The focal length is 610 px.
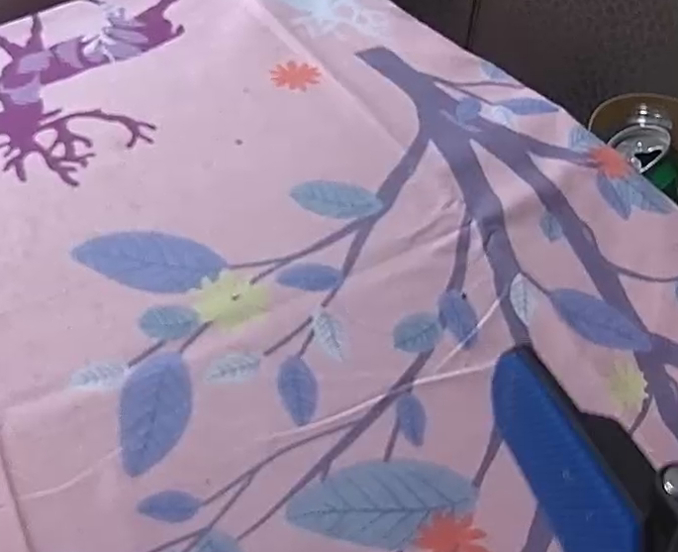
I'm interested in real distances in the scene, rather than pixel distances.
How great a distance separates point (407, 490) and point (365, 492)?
0.052ft

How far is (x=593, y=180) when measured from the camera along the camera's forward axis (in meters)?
0.323

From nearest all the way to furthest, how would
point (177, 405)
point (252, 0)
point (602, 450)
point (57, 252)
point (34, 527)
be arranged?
point (602, 450)
point (34, 527)
point (177, 405)
point (57, 252)
point (252, 0)

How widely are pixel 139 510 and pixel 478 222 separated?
0.679 feet

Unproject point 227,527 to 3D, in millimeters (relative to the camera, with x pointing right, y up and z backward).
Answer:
(-37, -91, -204)

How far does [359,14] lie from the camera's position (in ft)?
1.381

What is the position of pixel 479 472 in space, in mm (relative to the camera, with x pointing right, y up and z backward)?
(56, -77, -228)

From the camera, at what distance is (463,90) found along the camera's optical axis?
1.221 ft

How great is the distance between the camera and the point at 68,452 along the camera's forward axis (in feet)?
0.690

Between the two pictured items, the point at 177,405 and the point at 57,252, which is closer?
the point at 177,405

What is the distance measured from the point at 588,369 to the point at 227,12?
34.4cm

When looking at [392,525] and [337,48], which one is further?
[337,48]

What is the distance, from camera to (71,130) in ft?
1.055

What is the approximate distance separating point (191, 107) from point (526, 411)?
0.293 meters

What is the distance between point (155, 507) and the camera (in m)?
0.204

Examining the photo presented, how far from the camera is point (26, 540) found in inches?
7.34

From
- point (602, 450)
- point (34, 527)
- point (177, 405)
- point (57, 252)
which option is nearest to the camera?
point (602, 450)

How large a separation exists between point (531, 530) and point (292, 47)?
0.325 metres

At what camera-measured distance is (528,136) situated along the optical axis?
34.2 centimetres

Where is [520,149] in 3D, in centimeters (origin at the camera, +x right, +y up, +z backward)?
(10.6, 7.0, -33.7)

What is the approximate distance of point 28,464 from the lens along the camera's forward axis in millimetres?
204

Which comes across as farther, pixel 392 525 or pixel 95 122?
pixel 95 122

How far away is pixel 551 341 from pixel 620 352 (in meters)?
0.037
